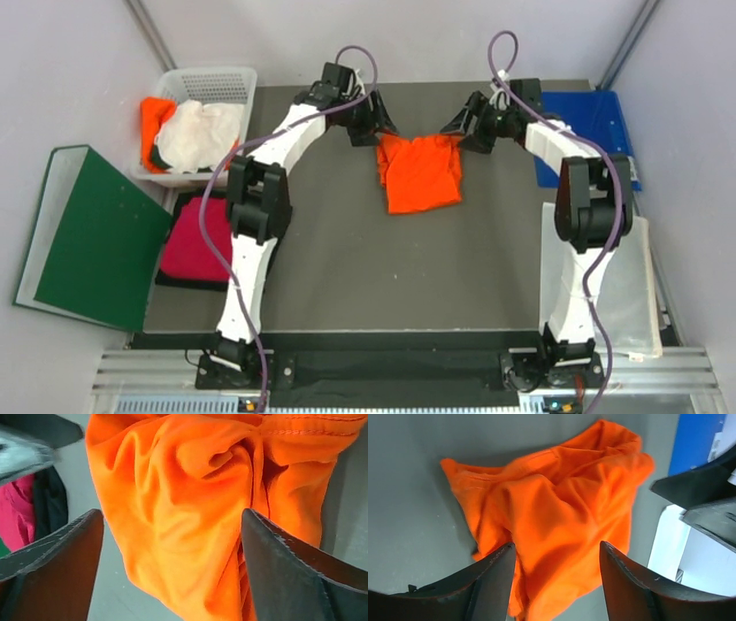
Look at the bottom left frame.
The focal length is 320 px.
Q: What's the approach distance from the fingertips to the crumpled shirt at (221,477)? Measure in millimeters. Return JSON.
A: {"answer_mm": 25}
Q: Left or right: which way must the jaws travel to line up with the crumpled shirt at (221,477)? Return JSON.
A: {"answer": "right"}
